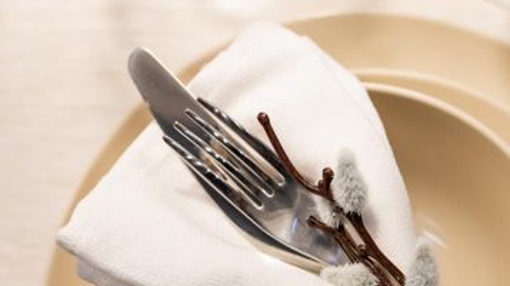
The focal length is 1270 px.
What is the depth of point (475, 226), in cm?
53.7
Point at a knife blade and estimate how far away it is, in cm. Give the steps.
Position in the image: (173, 110)
Endpoints: (130, 53), (305, 265)
Size in the image = sqrt((305 - 130)^2 + (265 - 53)^2) = 275 px
Physical size ≈ 10.6 cm
Distance from the camera = focal length * physical size / size in the image = 1270 * 10.6 / 275 = 49.0 cm
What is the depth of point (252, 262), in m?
0.472
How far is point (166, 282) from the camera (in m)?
0.469
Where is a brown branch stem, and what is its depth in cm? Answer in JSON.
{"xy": [369, 253], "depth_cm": 47.2}
